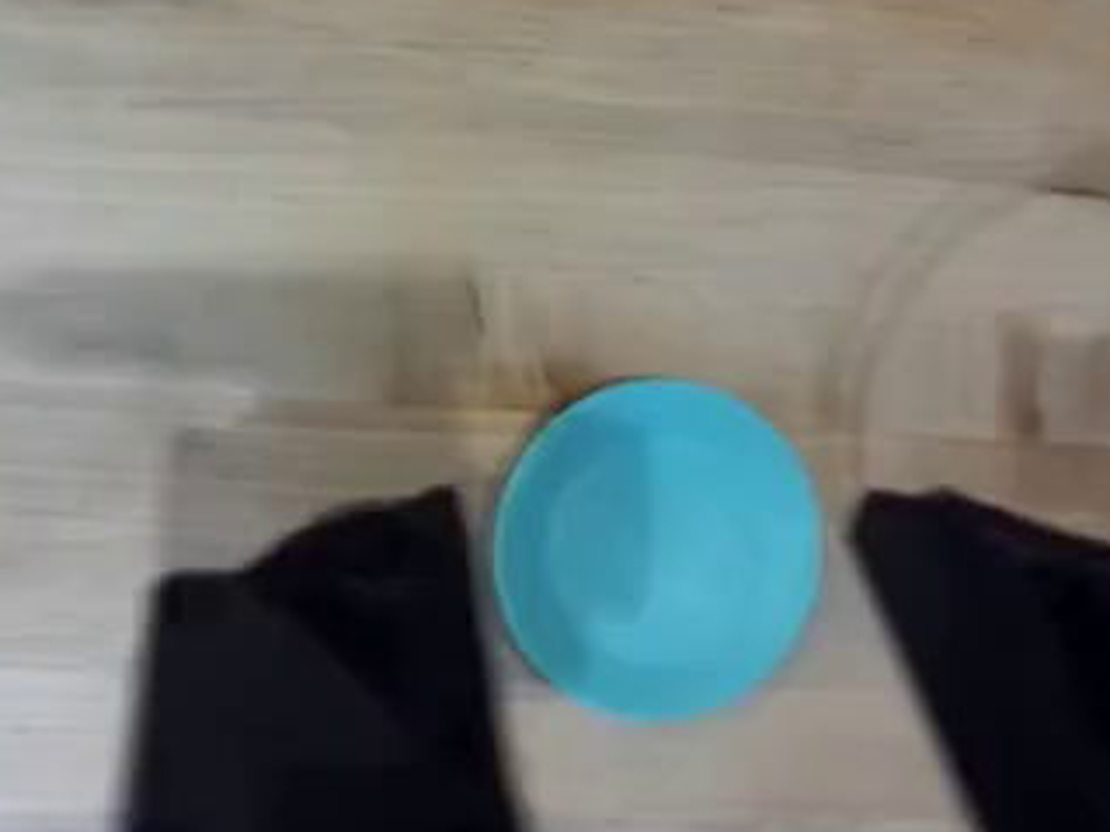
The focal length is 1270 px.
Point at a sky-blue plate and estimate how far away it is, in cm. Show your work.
Position in the image: (655, 530)
Endpoints: (540, 434), (773, 668)
Size in pixels = √((773 - 540)² + (668 - 434)²) = 330 px
Physical size ≈ 11.4 cm
Depth = focal length × physical size / size in pixels = 1270 × 11.4 / 330 = 43.9 cm
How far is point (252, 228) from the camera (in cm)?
41.4
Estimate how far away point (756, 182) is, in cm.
43.9
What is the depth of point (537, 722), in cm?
43.0
